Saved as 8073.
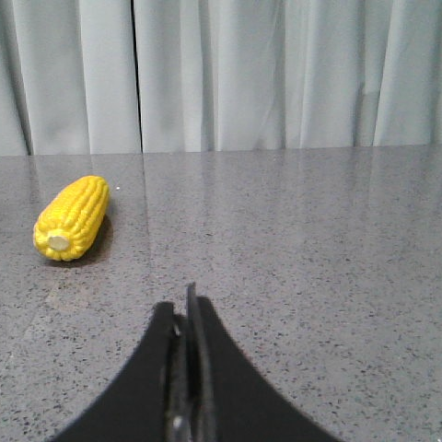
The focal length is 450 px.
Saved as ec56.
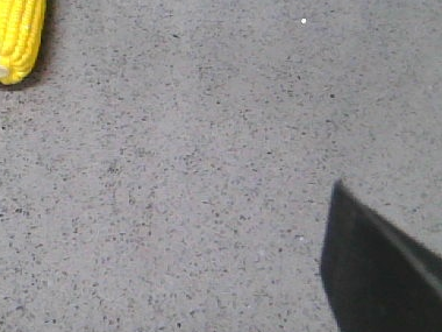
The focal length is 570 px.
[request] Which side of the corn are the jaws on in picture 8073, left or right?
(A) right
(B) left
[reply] A
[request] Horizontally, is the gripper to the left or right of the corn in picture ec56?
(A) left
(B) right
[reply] B
